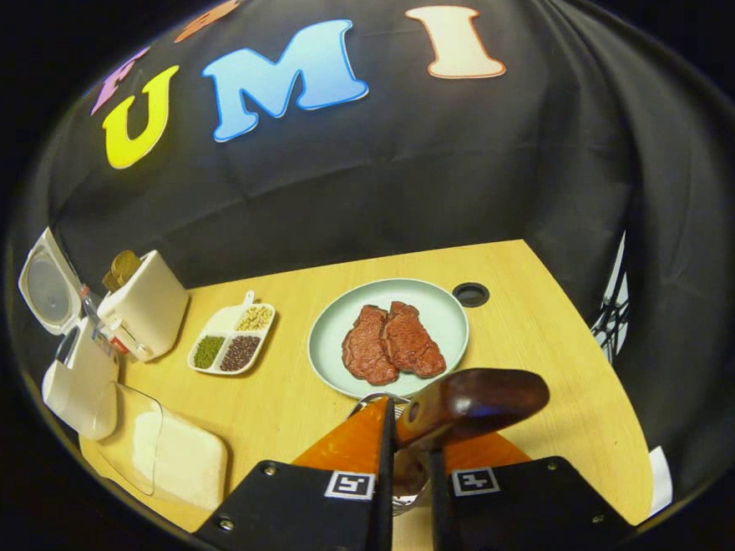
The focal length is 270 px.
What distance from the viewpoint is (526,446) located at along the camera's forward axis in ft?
0.54

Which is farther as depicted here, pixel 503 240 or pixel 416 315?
pixel 503 240

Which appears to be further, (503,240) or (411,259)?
(503,240)

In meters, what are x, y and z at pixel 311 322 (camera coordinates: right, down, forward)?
(-0.083, 0.077, 0.386)

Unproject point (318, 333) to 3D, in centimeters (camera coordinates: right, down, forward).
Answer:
(-6.4, 8.4, 33.7)

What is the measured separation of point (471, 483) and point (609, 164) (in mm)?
630

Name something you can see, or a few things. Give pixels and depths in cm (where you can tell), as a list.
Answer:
- chopstick holder (154, 305)
- cooker (78, 388)
- plate (444, 308): 32.9 cm
- dark brown wooden spoon (473, 405): 5.5 cm

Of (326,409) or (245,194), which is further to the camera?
(245,194)

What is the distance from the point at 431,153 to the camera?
459 millimetres

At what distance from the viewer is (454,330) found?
297mm

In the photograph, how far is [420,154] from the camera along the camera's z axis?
46.3 cm

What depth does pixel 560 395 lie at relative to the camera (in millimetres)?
198

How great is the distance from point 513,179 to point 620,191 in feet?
0.82

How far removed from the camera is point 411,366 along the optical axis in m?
0.26

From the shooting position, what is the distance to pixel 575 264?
49.9 centimetres

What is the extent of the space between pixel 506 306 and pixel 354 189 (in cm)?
37.3

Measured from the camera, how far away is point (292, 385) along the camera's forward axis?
29.5cm

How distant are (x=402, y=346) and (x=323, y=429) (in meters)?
0.14
